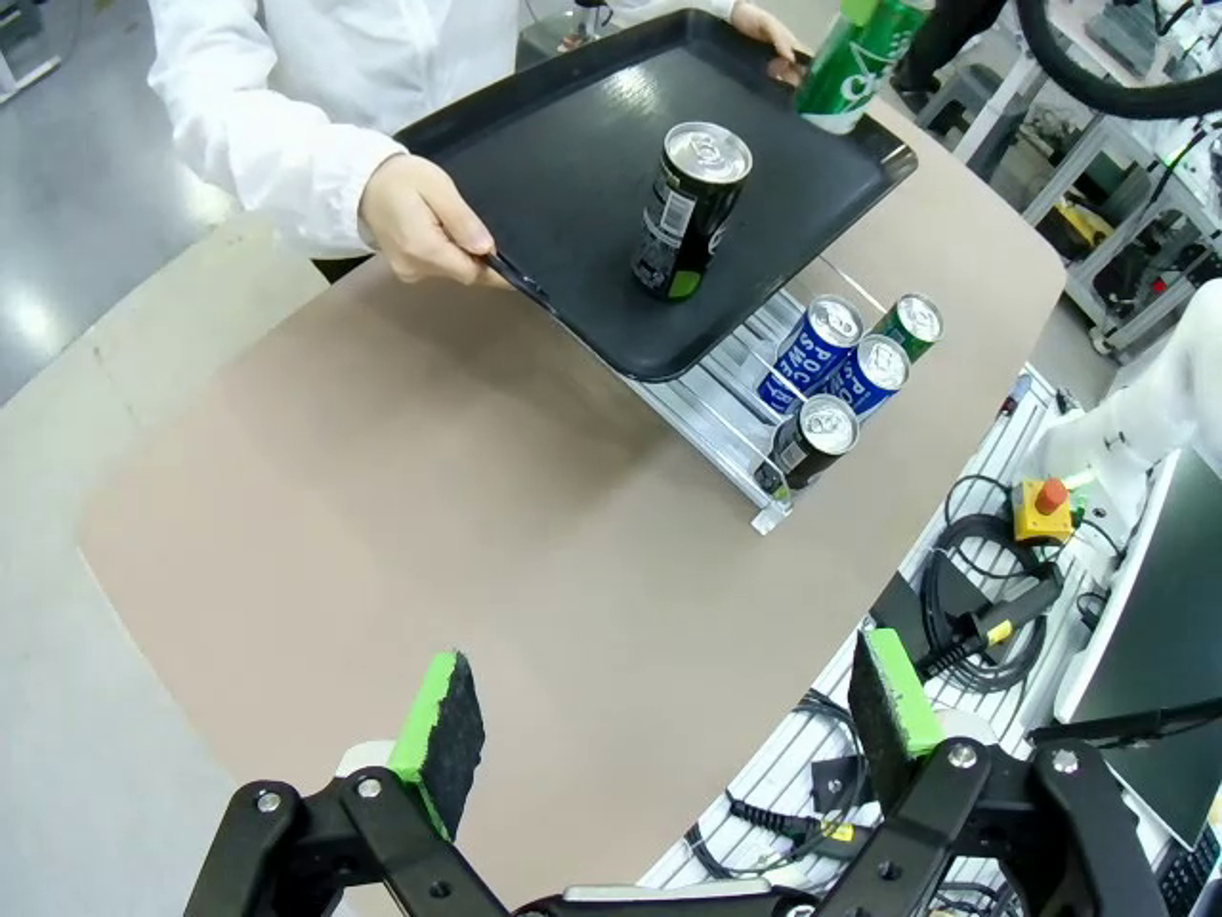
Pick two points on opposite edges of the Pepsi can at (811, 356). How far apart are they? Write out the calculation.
Physical size ≈ 4.6 cm
Opposite edges: (789, 336), (829, 372)
Size in the image = √((829 − 789)² + (372 − 336)²) = 54 px
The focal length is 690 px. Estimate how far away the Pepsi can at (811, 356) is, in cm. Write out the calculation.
Depth = focal length × physical size / size in the image = 690 × 4.6 / 54 = 58.8 cm
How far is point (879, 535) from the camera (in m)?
0.64
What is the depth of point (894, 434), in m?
0.69
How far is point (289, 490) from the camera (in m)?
0.57
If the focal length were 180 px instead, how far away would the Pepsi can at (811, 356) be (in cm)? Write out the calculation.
Depth = focal length × physical size / size in the image = 180 × 4.6 / 54 = 15.3 cm
